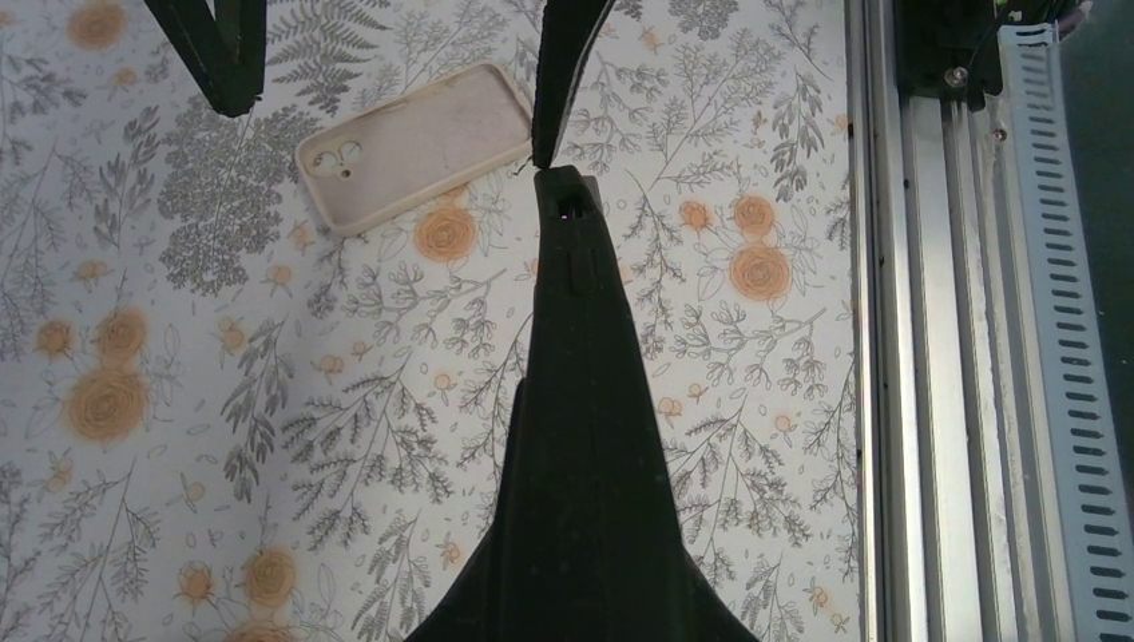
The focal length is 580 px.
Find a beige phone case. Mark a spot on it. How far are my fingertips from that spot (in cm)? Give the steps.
Where the fingertips would meet: at (580, 528), depth ≈ 9.5 cm
Beige phone case: at (447, 133), depth ≈ 39.1 cm
Forward = object depth - fingertip depth = 39.1 - 9.5 = 29.6 cm
Right of the fingertips ≈ -8.5 cm
Down from the fingertips ≈ -16.1 cm
Straight-line distance = √(forward² + right² + down²) = √(29.6² + (-8.5)² + (-16.1)²) = 34.8 cm
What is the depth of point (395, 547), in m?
0.317
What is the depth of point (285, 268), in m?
0.363
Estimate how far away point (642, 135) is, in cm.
39.9
